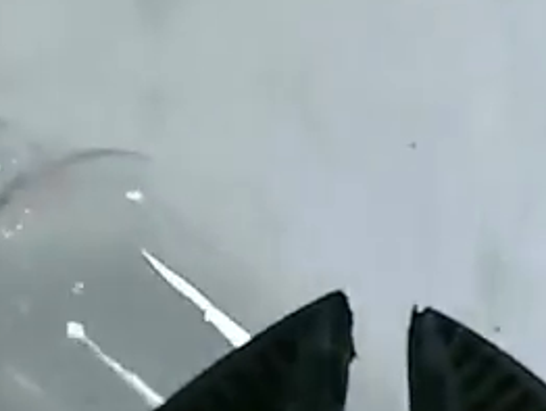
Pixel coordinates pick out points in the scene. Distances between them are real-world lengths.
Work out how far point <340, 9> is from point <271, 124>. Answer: Around 0.027 meters.
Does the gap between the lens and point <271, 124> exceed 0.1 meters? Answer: Yes.
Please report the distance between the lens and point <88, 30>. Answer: Around 0.177 meters.
